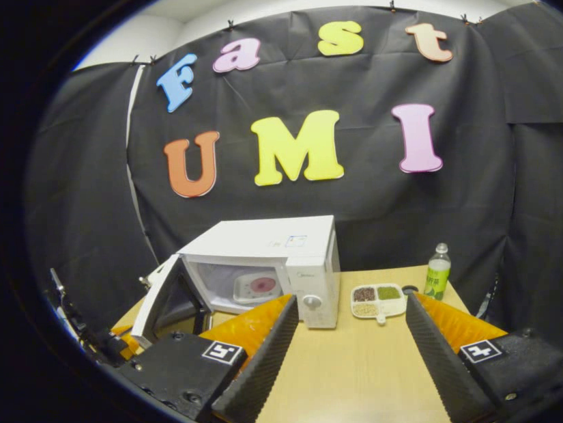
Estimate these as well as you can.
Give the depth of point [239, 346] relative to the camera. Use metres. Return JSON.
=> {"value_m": 0.077}
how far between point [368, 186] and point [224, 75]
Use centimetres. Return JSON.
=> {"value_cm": 83.9}
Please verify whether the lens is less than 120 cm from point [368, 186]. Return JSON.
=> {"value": true}
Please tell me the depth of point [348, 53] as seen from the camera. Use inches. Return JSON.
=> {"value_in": 25.2}
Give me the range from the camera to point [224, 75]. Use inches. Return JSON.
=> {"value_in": 29.9}
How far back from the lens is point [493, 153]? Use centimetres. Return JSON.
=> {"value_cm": 52.8}
